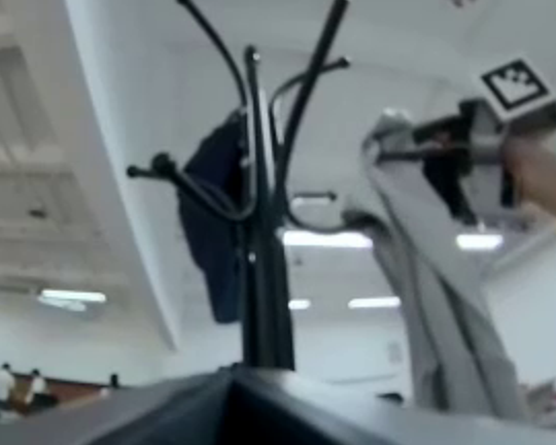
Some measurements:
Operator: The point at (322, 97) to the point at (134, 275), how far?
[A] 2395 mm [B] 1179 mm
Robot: [A] 2395 mm
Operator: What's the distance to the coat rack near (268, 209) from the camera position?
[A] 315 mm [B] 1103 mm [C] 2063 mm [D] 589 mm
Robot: [A] 315 mm
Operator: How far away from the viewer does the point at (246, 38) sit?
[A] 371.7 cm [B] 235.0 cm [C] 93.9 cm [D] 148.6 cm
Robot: [B] 235.0 cm
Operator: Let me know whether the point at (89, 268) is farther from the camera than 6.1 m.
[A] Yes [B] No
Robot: [B] No
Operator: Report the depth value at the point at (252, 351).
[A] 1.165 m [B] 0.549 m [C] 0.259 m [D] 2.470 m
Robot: [C] 0.259 m
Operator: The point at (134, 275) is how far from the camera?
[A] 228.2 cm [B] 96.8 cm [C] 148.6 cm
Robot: [A] 228.2 cm
